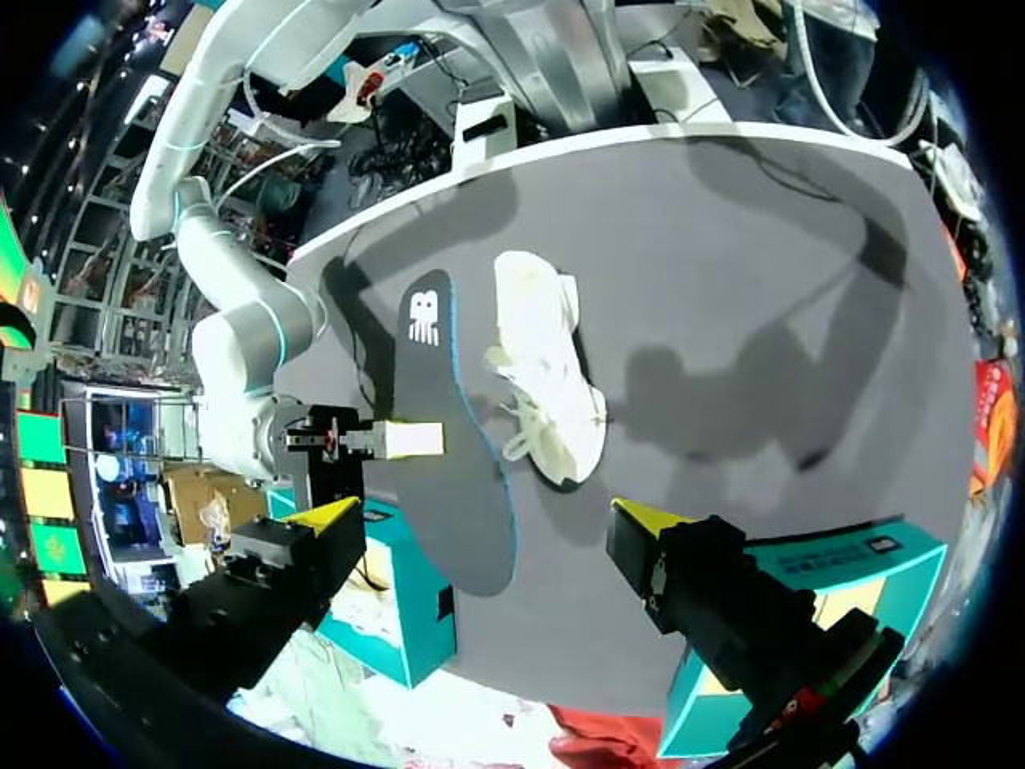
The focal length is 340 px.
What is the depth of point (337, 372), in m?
0.67
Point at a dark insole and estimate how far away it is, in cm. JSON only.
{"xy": [454, 495], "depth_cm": 22.2}
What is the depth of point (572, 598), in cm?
41.3
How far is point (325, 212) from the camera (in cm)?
203.9
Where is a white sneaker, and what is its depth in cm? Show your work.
Position in the image: (561, 409)
Edges: (520, 252), (564, 480)
Size in the image = √((564 − 520)² + (480 − 252)²) = 232 px
Physical size ≈ 27.1 cm
Depth = focal length × physical size / size in the image = 340 × 27.1 / 232 = 39.7 cm
